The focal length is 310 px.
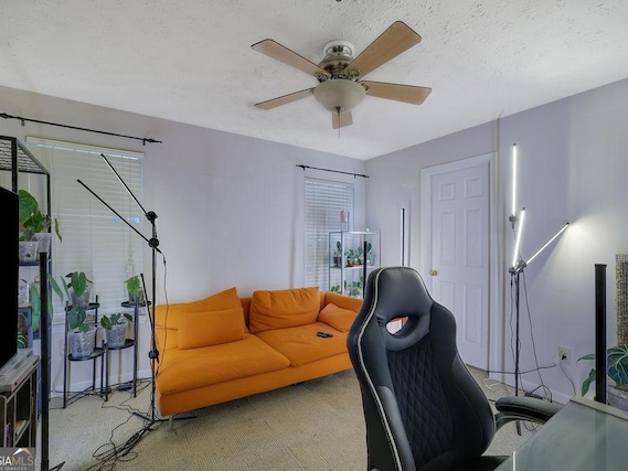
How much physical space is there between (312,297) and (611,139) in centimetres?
299

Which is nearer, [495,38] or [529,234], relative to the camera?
[495,38]

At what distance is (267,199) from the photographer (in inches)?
145

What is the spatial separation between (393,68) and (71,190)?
111 inches

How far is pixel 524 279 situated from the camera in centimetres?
280

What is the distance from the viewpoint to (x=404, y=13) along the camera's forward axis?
63.9 inches

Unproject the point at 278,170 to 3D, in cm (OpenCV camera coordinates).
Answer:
(-43, -80, 378)

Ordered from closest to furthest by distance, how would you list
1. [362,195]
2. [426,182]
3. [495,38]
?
[495,38]
[426,182]
[362,195]

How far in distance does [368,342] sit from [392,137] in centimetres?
294

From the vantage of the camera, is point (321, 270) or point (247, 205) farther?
point (321, 270)

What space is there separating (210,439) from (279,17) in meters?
2.63

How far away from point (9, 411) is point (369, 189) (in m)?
4.10

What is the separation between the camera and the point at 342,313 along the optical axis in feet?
10.9

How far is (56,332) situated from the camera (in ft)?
8.59

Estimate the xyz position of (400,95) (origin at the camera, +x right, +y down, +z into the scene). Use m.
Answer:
(0.53, -0.86, 1.89)

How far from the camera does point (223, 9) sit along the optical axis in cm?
161

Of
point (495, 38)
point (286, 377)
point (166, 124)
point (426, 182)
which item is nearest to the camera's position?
point (495, 38)

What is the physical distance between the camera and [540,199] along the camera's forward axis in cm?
271

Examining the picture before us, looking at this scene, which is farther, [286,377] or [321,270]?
[321,270]

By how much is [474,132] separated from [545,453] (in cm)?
298

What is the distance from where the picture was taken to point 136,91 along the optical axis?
8.23 ft

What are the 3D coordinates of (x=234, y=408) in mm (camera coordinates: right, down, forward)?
(-634, 1390, 2481)

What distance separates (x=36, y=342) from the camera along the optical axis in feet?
8.35
